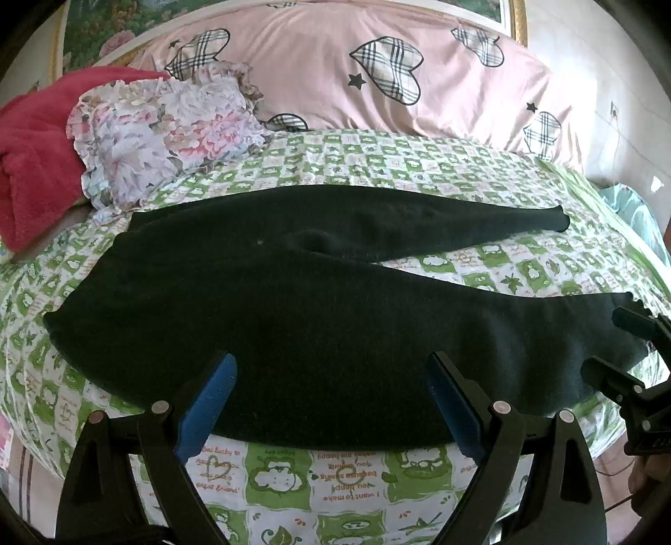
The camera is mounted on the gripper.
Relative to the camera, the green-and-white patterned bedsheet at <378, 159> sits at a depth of 18.4 in.
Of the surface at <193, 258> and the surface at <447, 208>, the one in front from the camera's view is the surface at <193, 258>.
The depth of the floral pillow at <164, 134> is 13.9 in.
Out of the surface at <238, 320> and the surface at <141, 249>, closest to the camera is the surface at <238, 320>.
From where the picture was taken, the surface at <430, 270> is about 10.0 in away.
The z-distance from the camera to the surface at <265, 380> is 6.0 in.
